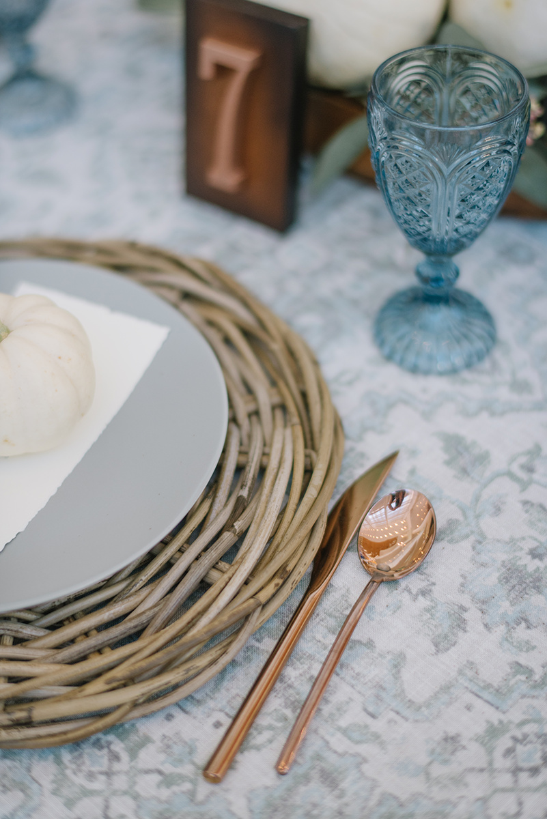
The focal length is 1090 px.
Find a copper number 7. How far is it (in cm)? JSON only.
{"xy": [229, 109], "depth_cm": 70.0}
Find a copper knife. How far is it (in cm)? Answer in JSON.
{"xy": [319, 584], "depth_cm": 53.4}
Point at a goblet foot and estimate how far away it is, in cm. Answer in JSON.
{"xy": [434, 332], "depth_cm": 65.6}
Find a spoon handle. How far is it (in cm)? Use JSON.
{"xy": [324, 678], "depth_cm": 50.5}
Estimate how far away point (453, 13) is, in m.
0.696
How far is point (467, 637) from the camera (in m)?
0.532
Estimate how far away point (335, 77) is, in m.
0.735
